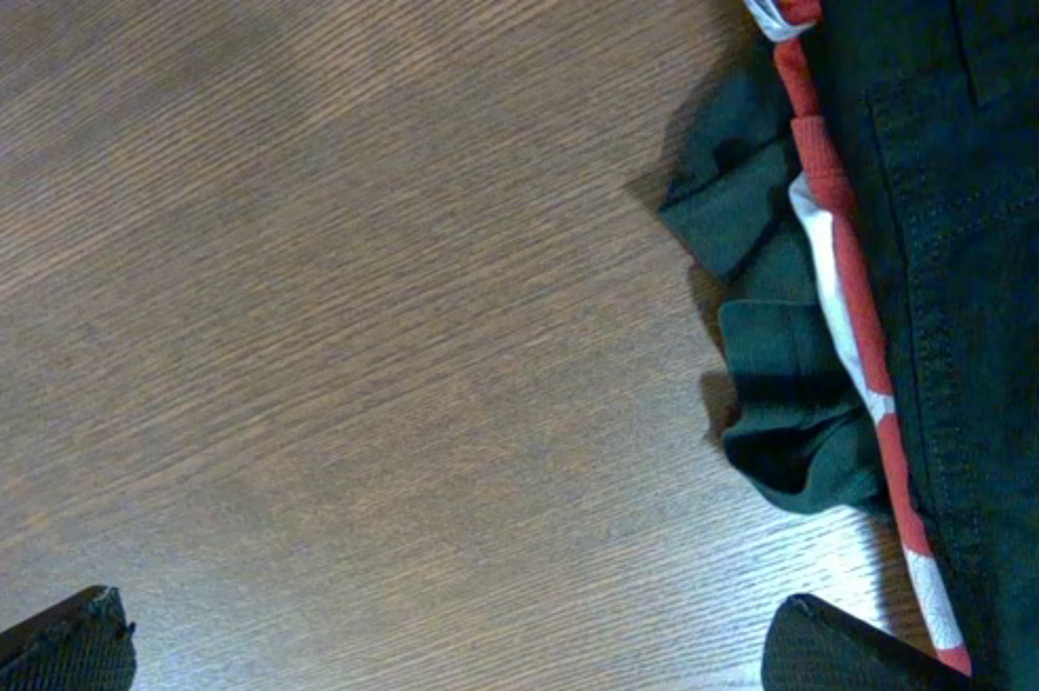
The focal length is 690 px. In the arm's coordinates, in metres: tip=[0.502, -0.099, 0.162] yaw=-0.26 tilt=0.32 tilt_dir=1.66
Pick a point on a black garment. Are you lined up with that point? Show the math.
Black garment: pixel (801, 445)
Where the gripper would land: (499, 413)
Gap right in the image: about 0.107 m
Gap up in the image: about -0.006 m
Image right, in the arm's axes = (cos(yaw), sin(yaw)) = (cos(-0.26), sin(-0.26)) = (0.966, -0.257)
Image up, in the arm's axes = (-sin(yaw), cos(yaw)) = (0.257, 0.966)
Move = gap right * image right + gap up * image up = 0.107 * (0.966, -0.257) + (-0.006) * (0.257, 0.966) = (0.102, -0.033) m
New position = tip + move = (0.502, -0.099) + (0.102, -0.033) = (0.604, -0.132) m
Length of the move = sqrt(0.102^2 + (-0.033)^2) = 0.107 m
Lined up (within 0.02 m)? 0.107 >= 0.02, so no
